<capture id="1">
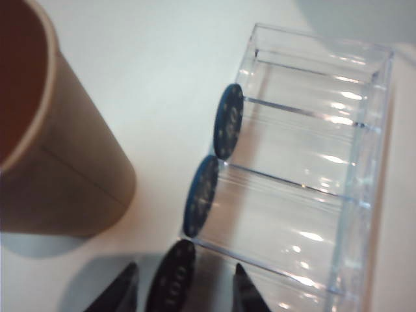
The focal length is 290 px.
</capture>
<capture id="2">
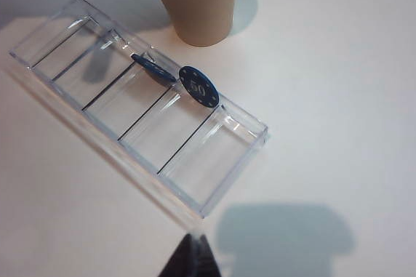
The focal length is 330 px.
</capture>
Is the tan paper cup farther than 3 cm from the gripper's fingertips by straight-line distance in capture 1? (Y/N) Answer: Y.
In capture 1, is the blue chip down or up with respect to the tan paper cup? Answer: Up.
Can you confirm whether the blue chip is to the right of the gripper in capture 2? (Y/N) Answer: N.
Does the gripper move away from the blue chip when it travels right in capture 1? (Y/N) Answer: N.
